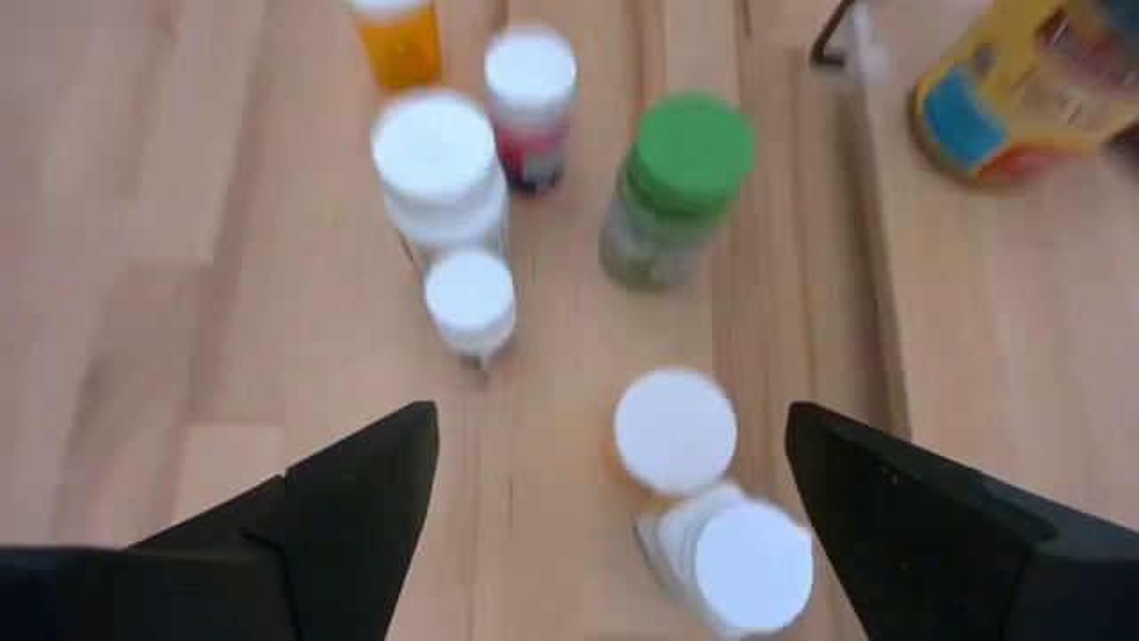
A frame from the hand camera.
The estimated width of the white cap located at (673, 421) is 4 centimeters.
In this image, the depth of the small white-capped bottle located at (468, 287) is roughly 21 centimeters.
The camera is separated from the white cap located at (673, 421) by 21 centimeters.
